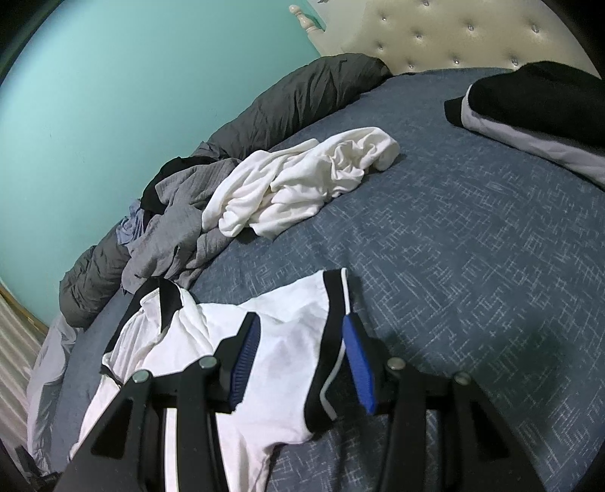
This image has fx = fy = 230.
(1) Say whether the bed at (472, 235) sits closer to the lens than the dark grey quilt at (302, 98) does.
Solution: yes
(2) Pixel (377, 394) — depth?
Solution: 2.9 inches
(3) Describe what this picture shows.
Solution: A robot gripper reaches over a bed with a patterned dark sheet, where white, black and grey clothes and fabric lie about beside a turquoise wall.
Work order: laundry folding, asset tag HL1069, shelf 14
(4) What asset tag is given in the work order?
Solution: The asset tag is HL1069.
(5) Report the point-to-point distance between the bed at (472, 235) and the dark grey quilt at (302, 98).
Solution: 26.8 inches
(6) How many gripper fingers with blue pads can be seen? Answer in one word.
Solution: Two
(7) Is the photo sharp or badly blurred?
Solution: Mostly sharp
